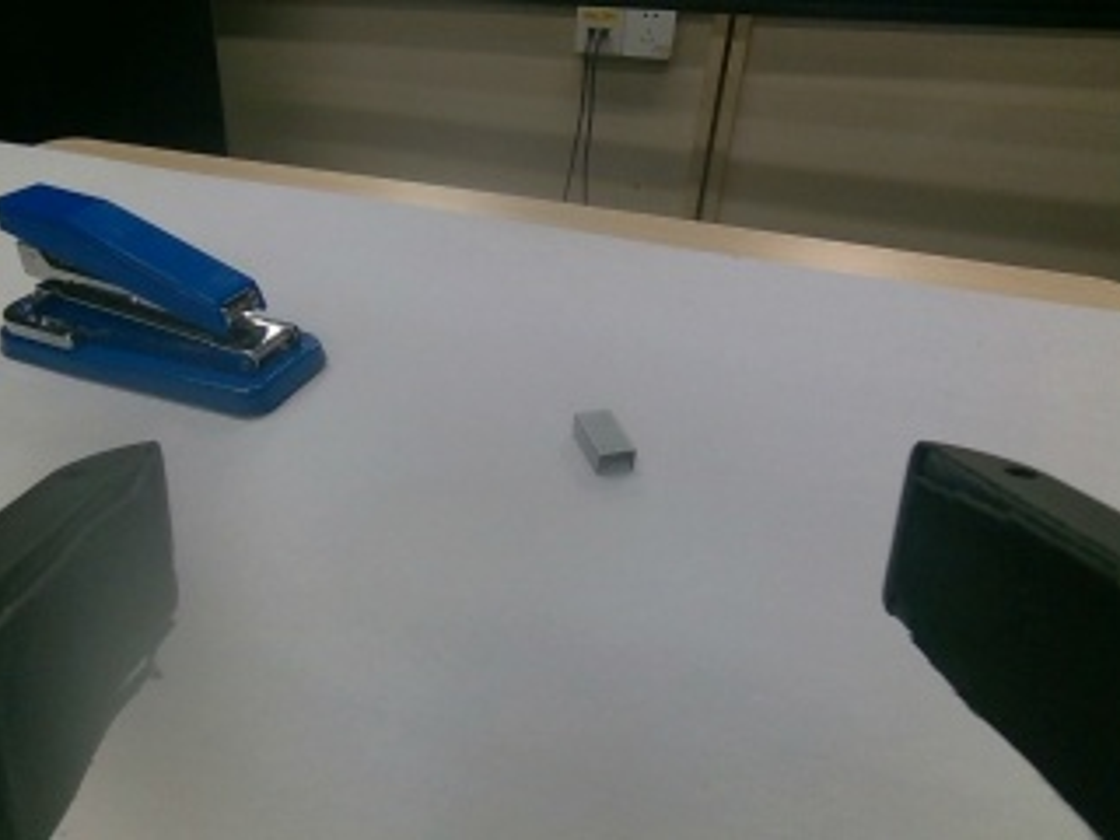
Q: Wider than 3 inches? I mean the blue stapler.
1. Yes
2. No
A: 2
